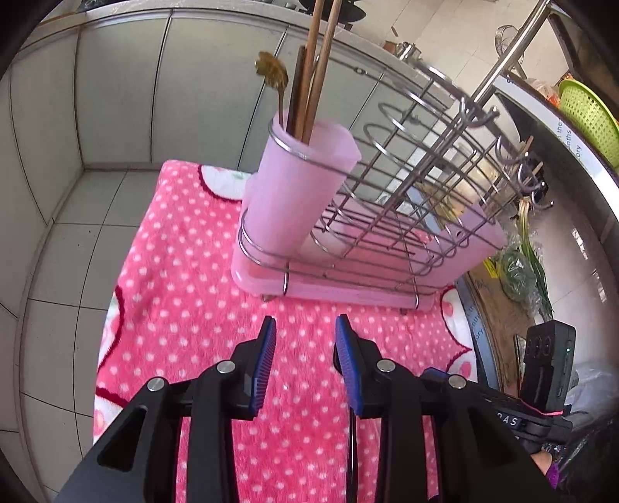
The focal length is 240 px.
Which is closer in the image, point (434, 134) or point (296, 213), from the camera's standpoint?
point (296, 213)

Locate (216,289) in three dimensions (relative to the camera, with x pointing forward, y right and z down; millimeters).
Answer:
(224, -90, 27)

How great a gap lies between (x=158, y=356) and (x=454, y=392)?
209mm

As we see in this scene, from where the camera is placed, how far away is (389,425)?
0.172 feet

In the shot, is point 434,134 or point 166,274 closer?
point 166,274

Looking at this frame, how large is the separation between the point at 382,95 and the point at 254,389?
1.02 m

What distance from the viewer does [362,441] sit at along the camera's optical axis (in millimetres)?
190

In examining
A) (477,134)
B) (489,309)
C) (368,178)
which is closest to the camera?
(489,309)

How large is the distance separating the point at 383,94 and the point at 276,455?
3.505 feet

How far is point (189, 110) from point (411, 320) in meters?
0.93

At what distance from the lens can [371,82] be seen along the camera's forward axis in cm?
69.0

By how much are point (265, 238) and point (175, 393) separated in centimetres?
14.1

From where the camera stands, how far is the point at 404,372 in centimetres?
7.4

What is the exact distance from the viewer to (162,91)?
0.56 meters

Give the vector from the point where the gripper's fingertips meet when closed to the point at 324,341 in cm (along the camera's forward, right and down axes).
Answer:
(11.1, 1.9, 4.8)

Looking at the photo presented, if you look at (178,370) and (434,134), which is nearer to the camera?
(178,370)

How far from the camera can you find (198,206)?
0.852ft

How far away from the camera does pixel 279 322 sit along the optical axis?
234 mm

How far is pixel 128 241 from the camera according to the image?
65.4 cm

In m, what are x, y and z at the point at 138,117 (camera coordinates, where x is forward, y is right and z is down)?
(0.598, -0.630, -0.545)

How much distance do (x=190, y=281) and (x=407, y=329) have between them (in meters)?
0.27

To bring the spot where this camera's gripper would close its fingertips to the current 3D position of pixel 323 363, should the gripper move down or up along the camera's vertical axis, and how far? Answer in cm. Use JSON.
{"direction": "down", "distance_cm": 6.8}

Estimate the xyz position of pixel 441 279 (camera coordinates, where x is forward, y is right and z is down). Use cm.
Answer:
(26.0, 16.6, 2.1)

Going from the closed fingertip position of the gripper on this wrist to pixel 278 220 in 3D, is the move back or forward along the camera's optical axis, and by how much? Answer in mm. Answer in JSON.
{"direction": "forward", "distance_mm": 41}

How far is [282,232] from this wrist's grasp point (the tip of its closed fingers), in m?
0.08

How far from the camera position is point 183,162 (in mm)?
282

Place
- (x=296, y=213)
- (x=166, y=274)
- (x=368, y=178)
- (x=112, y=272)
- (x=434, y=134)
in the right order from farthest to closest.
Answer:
(x=368, y=178) → (x=434, y=134) → (x=112, y=272) → (x=166, y=274) → (x=296, y=213)
